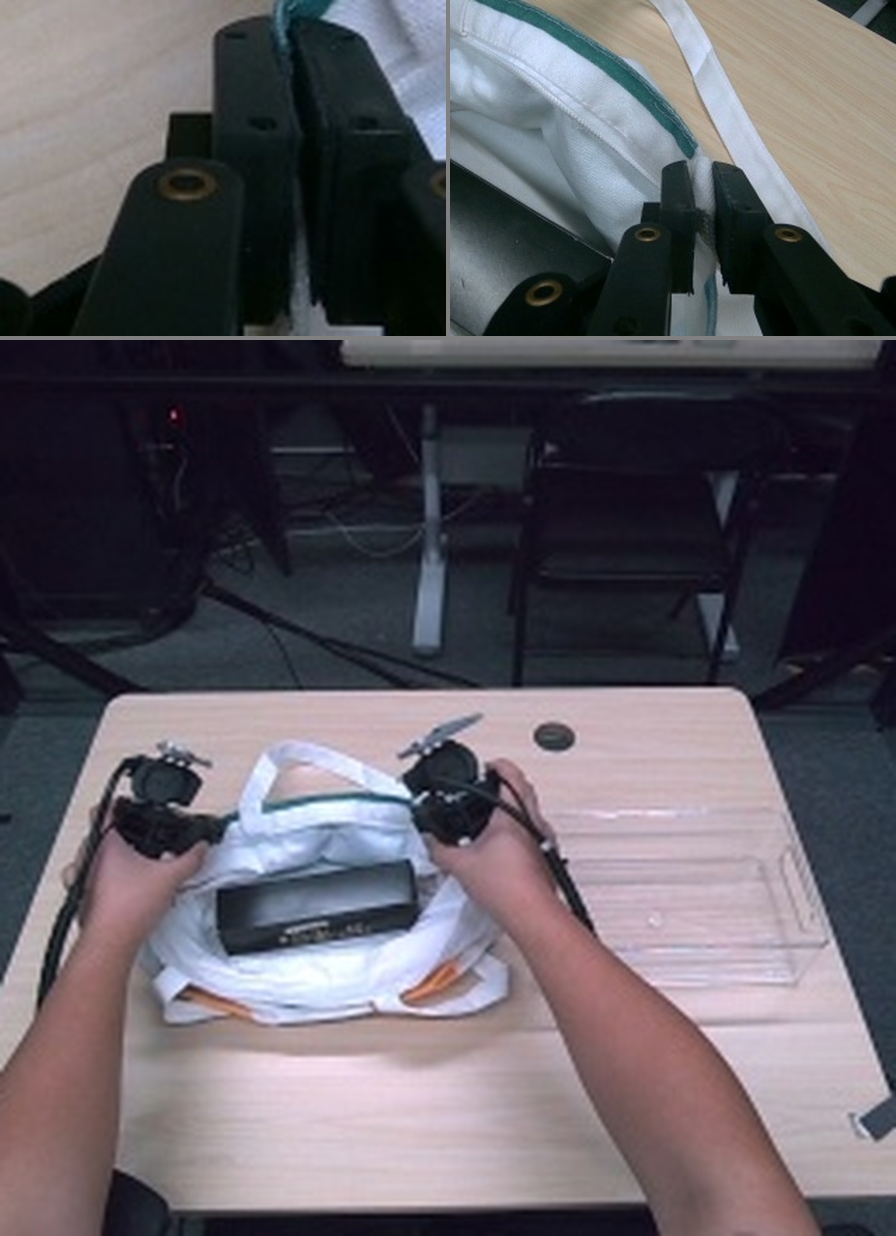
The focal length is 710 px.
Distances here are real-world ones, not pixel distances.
From point (40,93) to point (167,272) it is 117 millimetres.
Along the camera's viewing axis, point (76,164) is 168 millimetres out.
From the camera, point (40,93) is more distant than point (167,272) by 107 millimetres.
